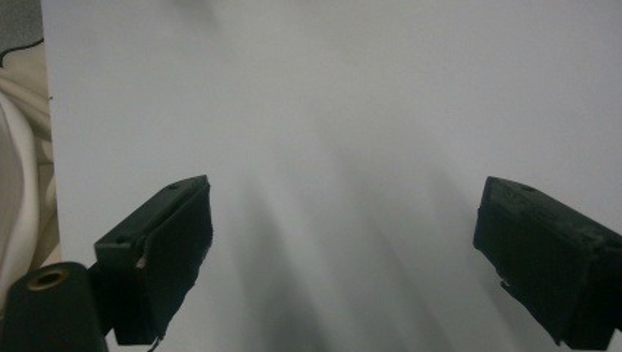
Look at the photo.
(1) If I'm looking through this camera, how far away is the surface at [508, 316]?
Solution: The depth is 11.7 centimetres.
